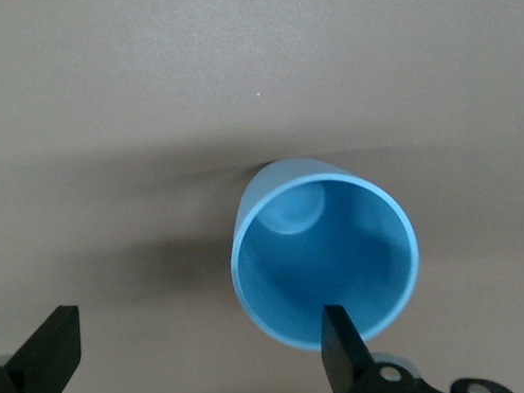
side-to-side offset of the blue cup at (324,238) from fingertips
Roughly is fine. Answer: right: 0.07 m
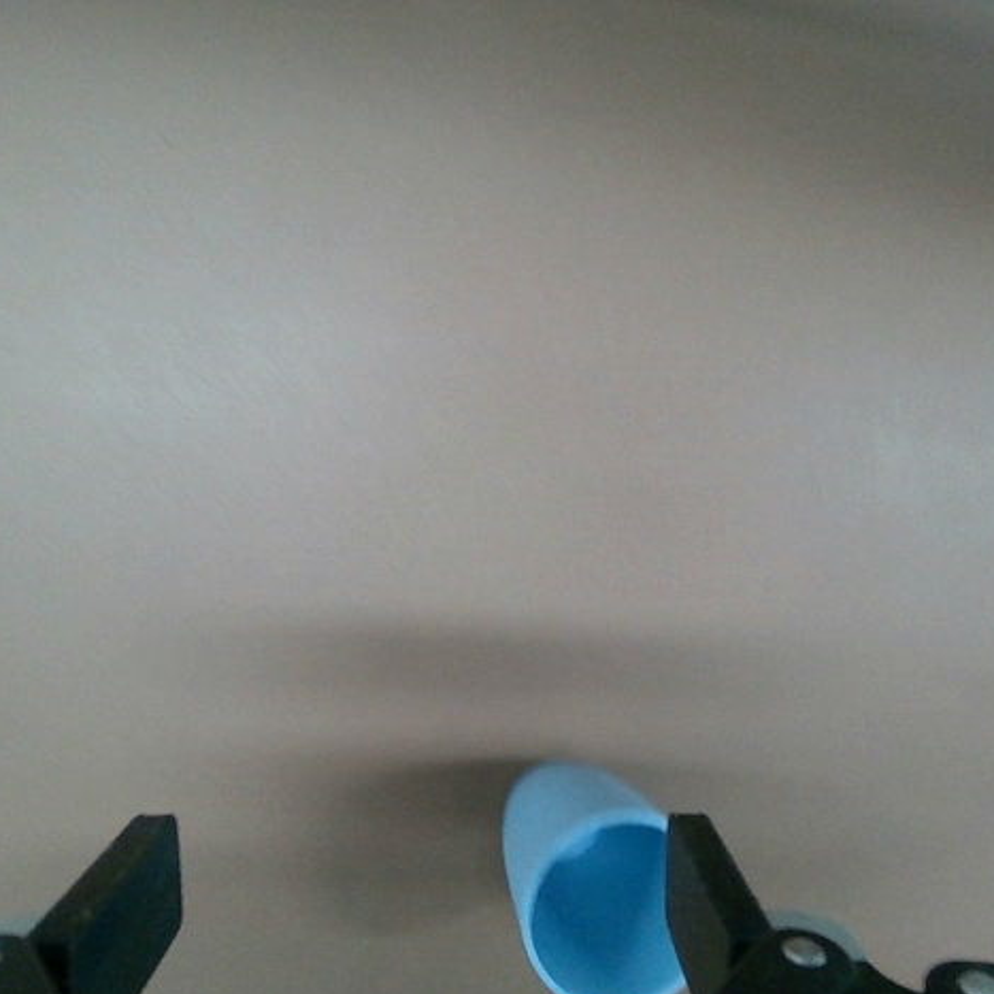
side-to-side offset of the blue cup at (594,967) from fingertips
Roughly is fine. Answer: right: 0.06 m
